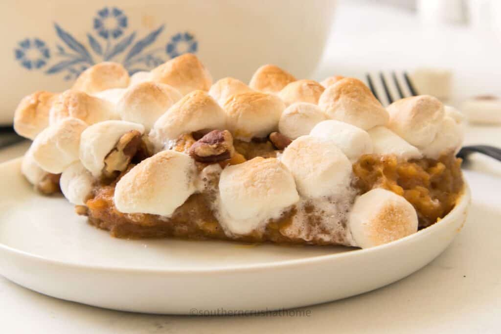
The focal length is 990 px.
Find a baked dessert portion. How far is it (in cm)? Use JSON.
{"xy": [243, 156], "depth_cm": 22.8}
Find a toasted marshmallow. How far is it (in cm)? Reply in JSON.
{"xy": [156, 185], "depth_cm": 21.4}
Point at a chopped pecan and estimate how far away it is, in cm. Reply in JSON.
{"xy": [122, 152], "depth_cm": 22.9}
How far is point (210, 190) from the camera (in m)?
0.222
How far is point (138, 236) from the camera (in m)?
0.225
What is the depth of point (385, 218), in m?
0.209
